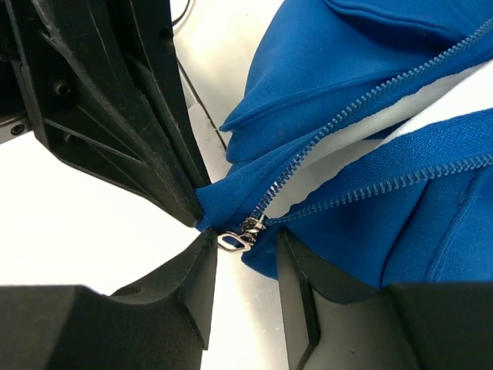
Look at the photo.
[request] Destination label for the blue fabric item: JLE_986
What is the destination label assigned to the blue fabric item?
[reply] The destination label for the blue fabric item is JLE_986.
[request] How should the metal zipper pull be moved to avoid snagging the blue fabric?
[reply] Slowly, with the fabric held taut
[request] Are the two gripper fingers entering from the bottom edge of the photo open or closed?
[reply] Partly open
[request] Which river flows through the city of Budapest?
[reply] The Danube
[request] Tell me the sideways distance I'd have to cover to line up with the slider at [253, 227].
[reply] Right by 3 millimeters
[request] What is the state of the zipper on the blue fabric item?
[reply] The zipper is unzipped, with its two rows of teeth spread apart.
